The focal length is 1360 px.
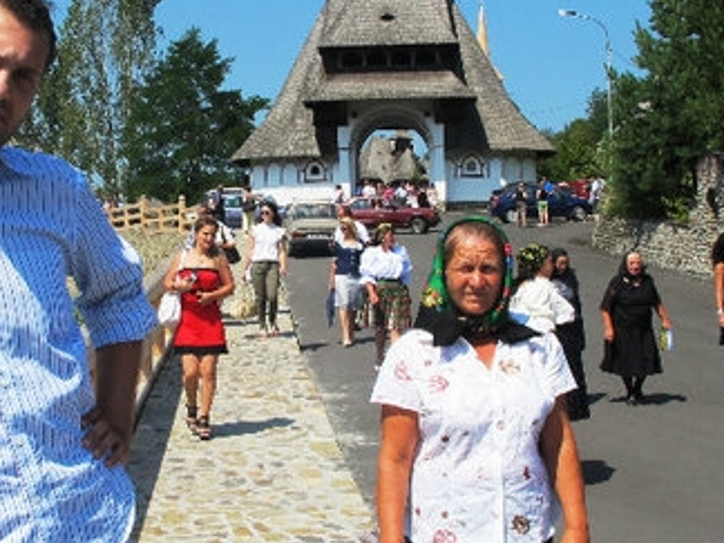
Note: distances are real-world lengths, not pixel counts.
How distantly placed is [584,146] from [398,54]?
57.5 ft

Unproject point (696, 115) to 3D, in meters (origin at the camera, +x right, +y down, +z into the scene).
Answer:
(7.68, -3.61, 31.95)

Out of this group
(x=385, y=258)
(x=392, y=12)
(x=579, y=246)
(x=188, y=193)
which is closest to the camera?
(x=385, y=258)

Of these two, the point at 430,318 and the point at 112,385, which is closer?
the point at 112,385

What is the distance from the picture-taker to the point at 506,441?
13.4 feet

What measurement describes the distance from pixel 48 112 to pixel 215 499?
58.9 metres

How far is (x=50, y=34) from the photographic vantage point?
2783 mm

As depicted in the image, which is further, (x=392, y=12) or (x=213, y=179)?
(x=213, y=179)

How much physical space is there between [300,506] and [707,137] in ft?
84.5

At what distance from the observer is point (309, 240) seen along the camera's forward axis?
35.7 meters

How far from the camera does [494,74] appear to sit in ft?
200

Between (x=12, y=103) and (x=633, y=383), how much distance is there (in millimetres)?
12397

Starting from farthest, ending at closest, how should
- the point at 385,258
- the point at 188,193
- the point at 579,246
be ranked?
the point at 188,193, the point at 579,246, the point at 385,258

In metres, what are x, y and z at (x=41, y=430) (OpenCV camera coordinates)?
(-0.62, 0.31, 2.61)

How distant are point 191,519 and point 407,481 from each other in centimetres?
501

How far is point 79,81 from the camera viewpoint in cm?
6476

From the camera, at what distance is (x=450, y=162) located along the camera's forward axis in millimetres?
57411

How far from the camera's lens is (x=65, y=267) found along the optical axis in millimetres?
2815

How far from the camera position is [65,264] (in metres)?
2.82

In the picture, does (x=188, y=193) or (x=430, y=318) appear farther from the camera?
(x=188, y=193)

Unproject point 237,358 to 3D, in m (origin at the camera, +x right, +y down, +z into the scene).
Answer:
(-1.61, 1.13, 17.57)

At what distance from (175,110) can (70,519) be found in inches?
2643

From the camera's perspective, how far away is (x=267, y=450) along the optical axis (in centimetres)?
1128
